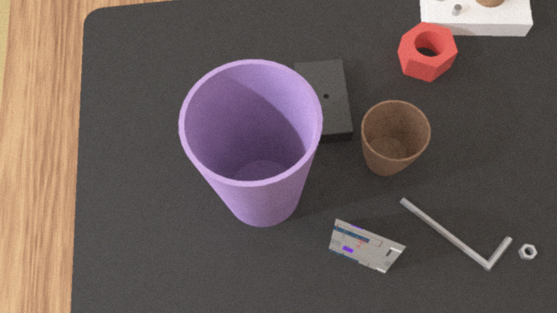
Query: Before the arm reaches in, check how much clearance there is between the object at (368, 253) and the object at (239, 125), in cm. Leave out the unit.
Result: 3
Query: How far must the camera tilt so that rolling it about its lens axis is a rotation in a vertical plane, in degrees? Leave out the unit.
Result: 65
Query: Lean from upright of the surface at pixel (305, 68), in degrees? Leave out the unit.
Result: 90
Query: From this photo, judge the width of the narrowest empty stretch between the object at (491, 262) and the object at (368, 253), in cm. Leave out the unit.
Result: 3
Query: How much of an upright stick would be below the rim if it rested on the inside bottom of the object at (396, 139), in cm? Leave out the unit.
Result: 4
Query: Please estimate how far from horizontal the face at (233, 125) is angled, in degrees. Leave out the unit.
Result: 84
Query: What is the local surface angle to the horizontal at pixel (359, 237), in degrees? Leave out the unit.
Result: 90
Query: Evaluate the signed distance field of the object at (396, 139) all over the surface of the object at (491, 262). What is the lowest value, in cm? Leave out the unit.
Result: 2
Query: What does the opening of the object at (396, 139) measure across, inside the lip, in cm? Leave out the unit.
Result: 4
